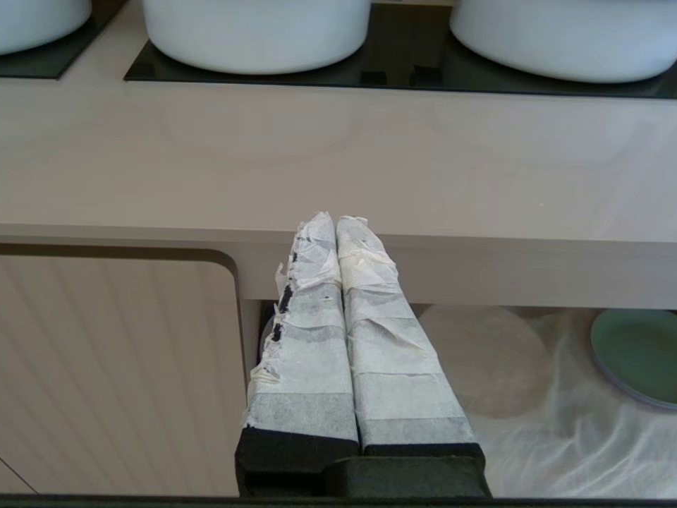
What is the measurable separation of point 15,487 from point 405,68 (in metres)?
0.950

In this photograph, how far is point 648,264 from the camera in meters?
0.431

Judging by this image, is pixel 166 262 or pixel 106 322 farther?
pixel 106 322

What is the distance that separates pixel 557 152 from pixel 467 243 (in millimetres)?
196

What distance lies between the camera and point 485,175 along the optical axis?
46.9cm

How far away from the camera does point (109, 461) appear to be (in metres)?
0.688

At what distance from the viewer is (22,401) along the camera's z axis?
0.550 metres

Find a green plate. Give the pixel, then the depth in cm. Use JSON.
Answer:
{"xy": [654, 355], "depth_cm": 85.3}

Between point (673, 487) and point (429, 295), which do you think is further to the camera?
point (673, 487)

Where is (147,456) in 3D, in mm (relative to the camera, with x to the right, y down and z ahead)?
(-294, 313, 676)

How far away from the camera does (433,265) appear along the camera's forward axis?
0.418m

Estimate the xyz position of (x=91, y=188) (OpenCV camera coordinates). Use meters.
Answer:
(-0.227, -0.060, 0.402)

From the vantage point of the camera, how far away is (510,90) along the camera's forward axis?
2.018 feet

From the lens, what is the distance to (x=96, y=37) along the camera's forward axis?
0.651 m

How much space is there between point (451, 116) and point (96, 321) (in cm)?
45.4

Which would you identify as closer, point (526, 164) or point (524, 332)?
point (526, 164)

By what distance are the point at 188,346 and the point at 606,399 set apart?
69.7 cm

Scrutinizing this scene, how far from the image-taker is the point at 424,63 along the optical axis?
660 millimetres
